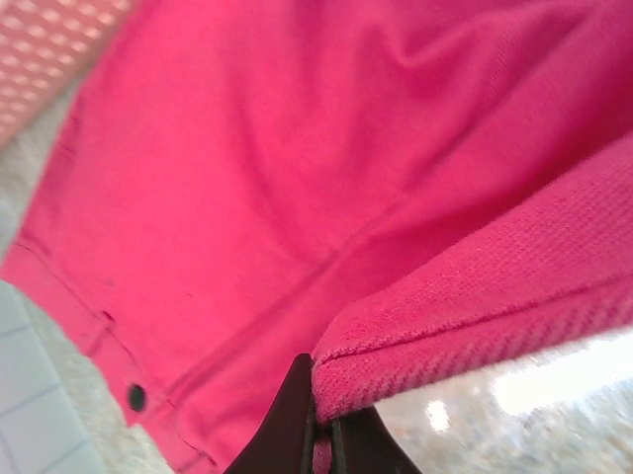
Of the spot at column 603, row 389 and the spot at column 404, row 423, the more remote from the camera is the spot at column 404, row 423.
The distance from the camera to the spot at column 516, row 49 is 20 centimeters.
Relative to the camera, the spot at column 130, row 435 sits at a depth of 34 centimeters.
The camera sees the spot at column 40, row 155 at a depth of 32 centimeters.
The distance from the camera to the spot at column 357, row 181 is 24 centimeters.
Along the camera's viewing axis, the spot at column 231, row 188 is 28 centimeters out.
